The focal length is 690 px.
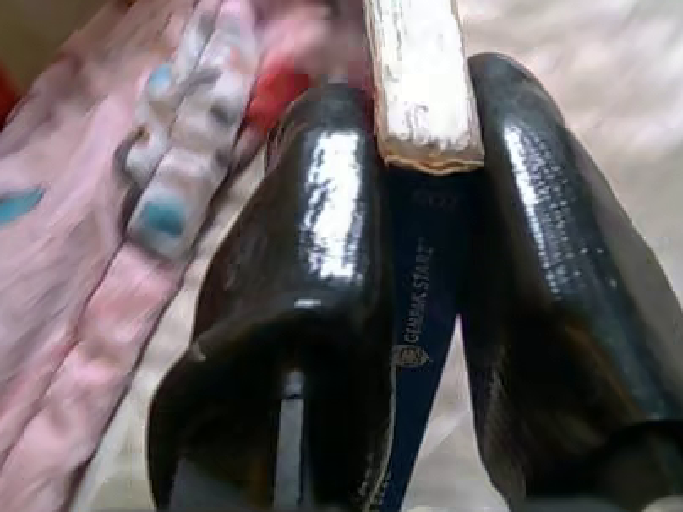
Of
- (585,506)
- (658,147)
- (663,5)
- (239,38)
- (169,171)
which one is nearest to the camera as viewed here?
(585,506)

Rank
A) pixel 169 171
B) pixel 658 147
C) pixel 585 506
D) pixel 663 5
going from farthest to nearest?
pixel 169 171, pixel 663 5, pixel 658 147, pixel 585 506

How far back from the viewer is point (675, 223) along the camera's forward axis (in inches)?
10.70

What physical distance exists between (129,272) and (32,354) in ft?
0.22

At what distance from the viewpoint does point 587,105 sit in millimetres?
345

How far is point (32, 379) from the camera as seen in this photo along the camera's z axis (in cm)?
38.1

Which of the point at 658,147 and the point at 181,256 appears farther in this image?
the point at 181,256

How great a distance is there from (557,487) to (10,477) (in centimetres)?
33.1

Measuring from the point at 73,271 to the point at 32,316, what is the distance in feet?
0.11

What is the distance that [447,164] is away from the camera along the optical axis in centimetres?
6.6

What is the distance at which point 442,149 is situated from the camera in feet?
0.22

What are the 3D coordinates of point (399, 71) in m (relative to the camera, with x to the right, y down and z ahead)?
(0.006, -0.020, 0.071)

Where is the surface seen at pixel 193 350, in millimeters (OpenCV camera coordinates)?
(-16, 10, 74)

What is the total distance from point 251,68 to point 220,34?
0.04 m

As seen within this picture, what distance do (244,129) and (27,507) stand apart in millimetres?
260

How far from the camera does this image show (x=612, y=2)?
39.5 cm

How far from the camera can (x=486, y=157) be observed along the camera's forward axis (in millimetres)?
66

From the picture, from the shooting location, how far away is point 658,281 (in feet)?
0.22

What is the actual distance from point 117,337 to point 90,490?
0.09m

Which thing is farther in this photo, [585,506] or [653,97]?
[653,97]

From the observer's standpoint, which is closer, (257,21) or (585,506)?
(585,506)

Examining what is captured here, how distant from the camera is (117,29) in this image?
818 mm

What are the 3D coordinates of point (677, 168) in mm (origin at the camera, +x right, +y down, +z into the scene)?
(151, -39, 290)
